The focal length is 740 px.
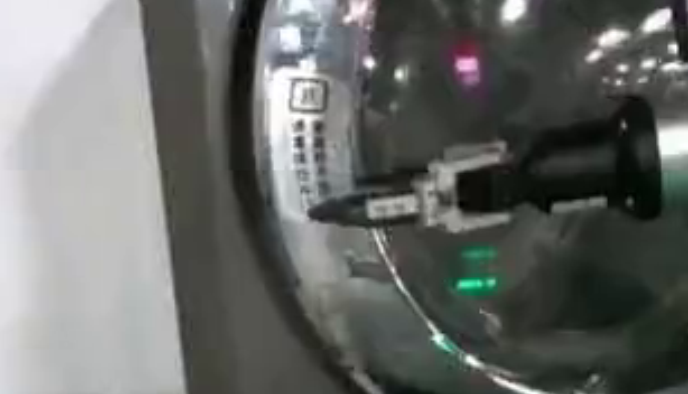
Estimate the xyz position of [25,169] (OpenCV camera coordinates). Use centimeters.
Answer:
(-55.8, -4.7, 133.3)

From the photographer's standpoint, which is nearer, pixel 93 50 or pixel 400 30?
pixel 400 30

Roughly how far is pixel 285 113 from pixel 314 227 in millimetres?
85

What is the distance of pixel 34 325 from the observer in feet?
4.375

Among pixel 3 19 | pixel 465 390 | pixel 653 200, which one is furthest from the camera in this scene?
pixel 3 19

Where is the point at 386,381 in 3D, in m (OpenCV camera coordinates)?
(0.032, 0.137, 0.538)

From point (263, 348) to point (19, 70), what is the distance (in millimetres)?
985

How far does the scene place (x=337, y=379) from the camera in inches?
21.59

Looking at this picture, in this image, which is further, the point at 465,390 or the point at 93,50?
the point at 93,50

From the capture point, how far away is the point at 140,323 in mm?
1361

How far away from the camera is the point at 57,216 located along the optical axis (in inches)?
52.74

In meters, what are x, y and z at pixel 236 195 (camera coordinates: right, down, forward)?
(-0.080, 0.000, 0.560)

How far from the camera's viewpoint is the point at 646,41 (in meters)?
0.601

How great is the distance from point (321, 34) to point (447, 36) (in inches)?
4.19

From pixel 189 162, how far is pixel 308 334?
0.157m

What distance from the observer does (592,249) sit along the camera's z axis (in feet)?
1.976

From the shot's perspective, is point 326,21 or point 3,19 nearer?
point 326,21

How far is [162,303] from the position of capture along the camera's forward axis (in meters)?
1.366

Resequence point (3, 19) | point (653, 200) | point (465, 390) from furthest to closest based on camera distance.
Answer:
point (3, 19), point (465, 390), point (653, 200)

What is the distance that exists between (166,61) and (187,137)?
0.191ft

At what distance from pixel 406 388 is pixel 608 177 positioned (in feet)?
0.745

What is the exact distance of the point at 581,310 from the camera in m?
0.601

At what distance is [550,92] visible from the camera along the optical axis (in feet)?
1.972
